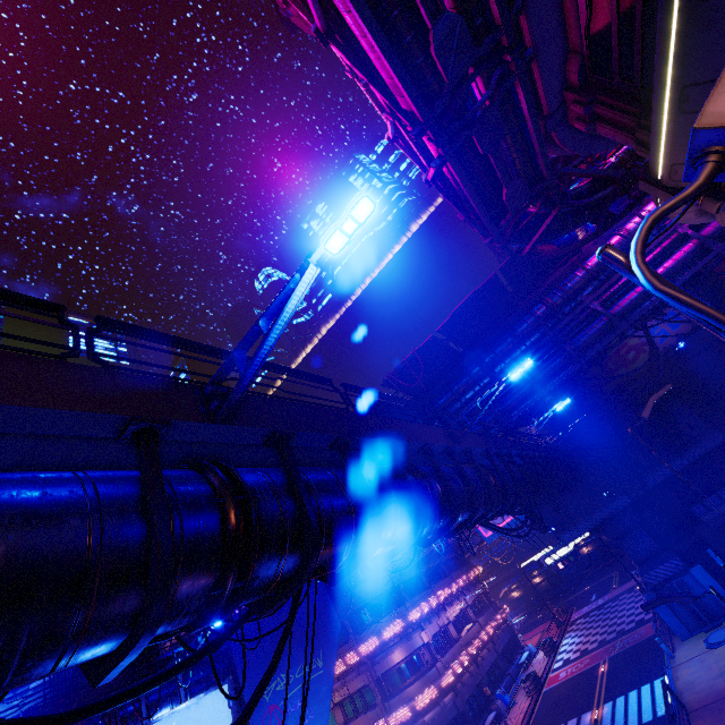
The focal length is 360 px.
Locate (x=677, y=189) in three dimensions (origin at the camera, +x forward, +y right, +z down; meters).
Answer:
(7.68, 6.68, -3.66)

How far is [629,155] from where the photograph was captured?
13.3 metres

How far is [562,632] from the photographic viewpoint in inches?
1548

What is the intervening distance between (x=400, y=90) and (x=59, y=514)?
30.9 feet

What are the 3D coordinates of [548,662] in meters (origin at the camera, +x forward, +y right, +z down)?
(33.81, 17.38, 27.95)

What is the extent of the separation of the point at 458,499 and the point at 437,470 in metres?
0.80

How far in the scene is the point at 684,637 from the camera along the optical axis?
2253 cm

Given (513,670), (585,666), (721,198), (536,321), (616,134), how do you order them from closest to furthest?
(721,198)
(616,134)
(536,321)
(585,666)
(513,670)

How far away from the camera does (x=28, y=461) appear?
369 centimetres

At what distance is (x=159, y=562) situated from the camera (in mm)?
3221

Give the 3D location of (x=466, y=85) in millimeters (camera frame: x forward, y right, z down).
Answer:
(7750, 2216, -5921)

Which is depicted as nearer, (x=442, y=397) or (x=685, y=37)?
(x=685, y=37)

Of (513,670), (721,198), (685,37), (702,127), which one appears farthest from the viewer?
(513,670)

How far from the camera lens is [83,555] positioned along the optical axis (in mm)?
3004

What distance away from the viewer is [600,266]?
19484 millimetres

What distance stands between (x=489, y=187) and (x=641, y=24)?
438cm

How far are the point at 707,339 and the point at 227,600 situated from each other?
108 ft

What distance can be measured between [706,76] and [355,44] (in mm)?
6393

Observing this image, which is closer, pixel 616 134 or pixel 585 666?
pixel 616 134

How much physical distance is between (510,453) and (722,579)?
2082cm

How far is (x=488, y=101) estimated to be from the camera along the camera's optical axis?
8.99 metres

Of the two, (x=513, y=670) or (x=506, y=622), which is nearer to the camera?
(x=513, y=670)

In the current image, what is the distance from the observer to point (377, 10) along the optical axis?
6496 mm
